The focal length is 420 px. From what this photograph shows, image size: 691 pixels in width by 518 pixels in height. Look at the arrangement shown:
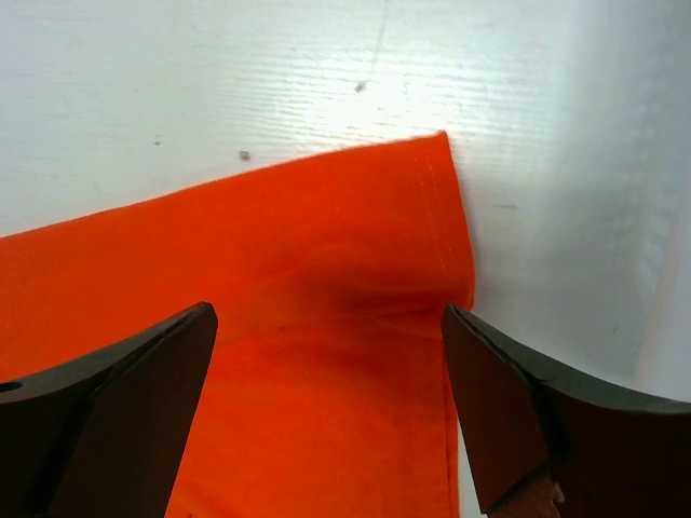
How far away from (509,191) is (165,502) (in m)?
0.19

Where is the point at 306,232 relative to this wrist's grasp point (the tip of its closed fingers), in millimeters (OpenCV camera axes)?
(-16, -35, 84)

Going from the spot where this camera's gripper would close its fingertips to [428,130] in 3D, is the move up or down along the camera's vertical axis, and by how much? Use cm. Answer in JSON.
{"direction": "up", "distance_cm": 8.5}

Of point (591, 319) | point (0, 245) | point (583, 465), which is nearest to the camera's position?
point (583, 465)

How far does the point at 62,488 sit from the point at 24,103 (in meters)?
0.28

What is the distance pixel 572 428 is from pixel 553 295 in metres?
0.17

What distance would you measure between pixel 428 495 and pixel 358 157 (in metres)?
0.21

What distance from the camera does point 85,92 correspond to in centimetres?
24.7

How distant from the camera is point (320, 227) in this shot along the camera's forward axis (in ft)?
0.76

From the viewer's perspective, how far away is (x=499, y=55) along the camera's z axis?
198 mm

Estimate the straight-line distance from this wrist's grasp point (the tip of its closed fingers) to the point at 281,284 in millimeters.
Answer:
97

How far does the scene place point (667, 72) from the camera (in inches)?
7.32

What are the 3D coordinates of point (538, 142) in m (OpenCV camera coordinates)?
(0.093, -0.059, 0.204)

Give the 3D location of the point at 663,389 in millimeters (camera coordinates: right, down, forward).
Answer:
(165, 64, 217)

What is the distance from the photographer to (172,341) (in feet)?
0.37

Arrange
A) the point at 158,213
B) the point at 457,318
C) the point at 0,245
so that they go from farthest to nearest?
the point at 0,245
the point at 158,213
the point at 457,318

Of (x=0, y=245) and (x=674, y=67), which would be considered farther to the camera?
(x=0, y=245)

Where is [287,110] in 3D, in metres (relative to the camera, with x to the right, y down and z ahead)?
(-0.031, -0.083, 0.225)

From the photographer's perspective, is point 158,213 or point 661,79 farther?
point 158,213

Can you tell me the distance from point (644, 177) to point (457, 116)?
0.09 metres

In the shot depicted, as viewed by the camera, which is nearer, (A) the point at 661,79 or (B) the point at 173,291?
(A) the point at 661,79

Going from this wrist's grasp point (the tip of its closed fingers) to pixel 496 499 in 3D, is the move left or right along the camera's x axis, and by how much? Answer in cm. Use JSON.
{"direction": "right", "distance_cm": 4.1}

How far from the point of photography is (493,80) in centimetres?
20.1

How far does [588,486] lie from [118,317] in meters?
0.28

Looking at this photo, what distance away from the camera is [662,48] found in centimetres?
18.4

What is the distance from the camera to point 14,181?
0.894ft

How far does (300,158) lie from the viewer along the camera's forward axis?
0.23 m
